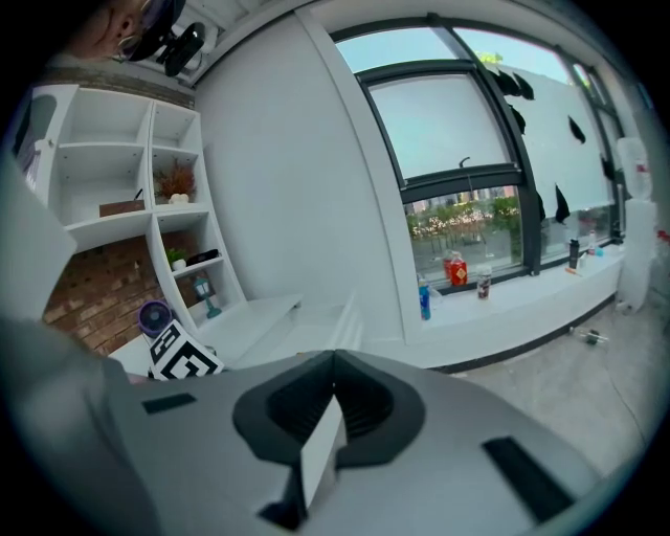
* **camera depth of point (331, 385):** 9.7 cm
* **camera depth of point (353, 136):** 54.4 cm
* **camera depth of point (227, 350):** 34.0 cm
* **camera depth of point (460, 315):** 68.2 cm
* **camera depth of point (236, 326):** 48.6 cm
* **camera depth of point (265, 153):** 62.1 cm
